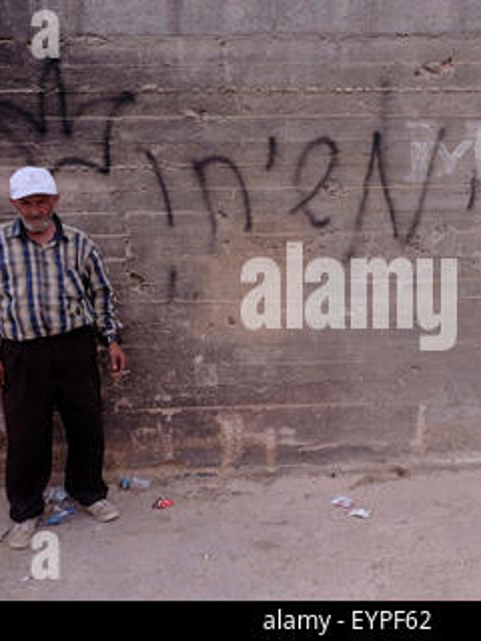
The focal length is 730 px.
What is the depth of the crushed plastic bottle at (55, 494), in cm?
383.0
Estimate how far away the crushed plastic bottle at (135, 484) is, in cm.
397.5
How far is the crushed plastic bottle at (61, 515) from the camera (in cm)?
365.0
